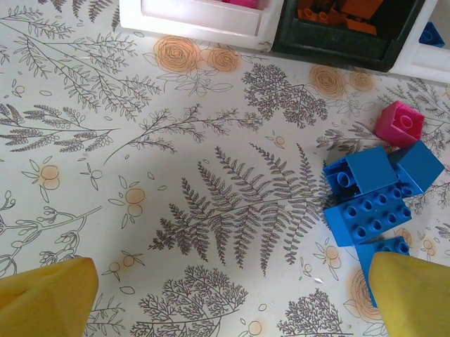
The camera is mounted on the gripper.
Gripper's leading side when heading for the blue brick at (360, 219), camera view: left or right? Right
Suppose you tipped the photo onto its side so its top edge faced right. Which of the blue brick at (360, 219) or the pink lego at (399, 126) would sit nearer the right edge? The pink lego
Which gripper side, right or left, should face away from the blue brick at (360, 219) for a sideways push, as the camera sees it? Left
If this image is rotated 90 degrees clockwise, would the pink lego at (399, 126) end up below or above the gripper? Below
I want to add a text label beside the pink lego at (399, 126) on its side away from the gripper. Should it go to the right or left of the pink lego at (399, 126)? Right
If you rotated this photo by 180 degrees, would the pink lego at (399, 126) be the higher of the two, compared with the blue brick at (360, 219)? No
